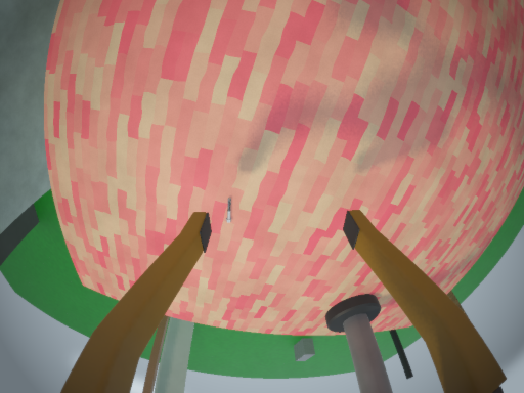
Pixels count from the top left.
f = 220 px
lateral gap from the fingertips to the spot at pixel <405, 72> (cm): right 10.8
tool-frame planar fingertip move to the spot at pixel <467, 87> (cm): right 19.7, then up 11.0
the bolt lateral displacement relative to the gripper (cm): left 3.9
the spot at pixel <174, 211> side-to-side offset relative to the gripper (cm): left 9.1
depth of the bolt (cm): 18.6
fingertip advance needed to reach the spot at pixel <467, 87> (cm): 5.9
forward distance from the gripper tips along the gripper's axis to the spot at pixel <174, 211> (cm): 5.6
